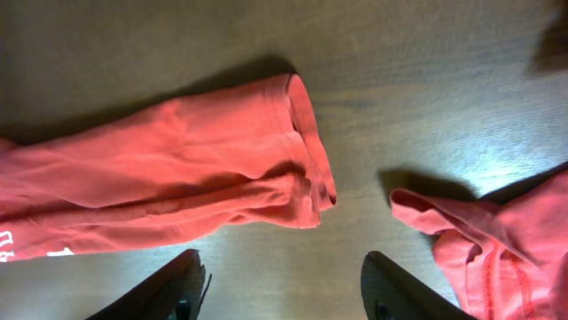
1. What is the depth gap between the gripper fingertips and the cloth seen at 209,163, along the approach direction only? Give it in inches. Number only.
6.0
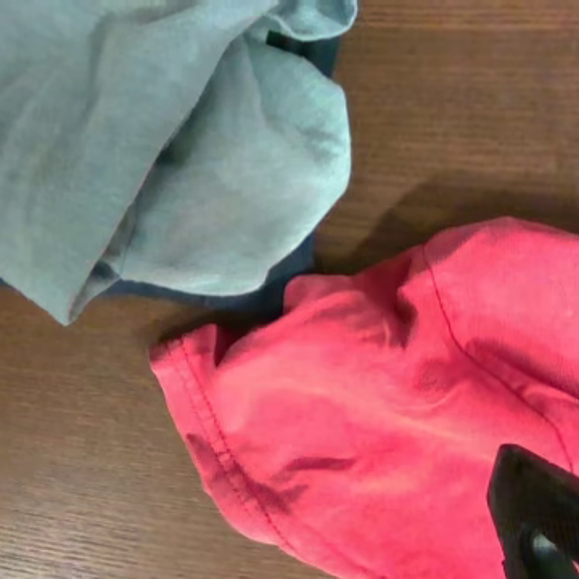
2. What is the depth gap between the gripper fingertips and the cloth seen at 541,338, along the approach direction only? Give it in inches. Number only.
3.2
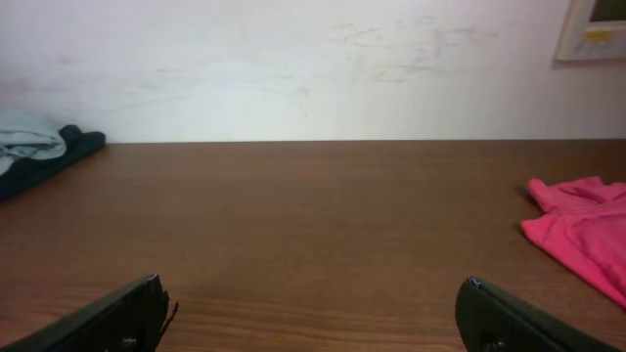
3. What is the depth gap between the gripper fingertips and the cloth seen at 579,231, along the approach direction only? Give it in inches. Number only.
8.5
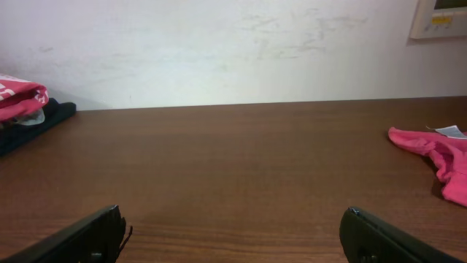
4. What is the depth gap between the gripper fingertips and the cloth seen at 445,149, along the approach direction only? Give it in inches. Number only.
9.5
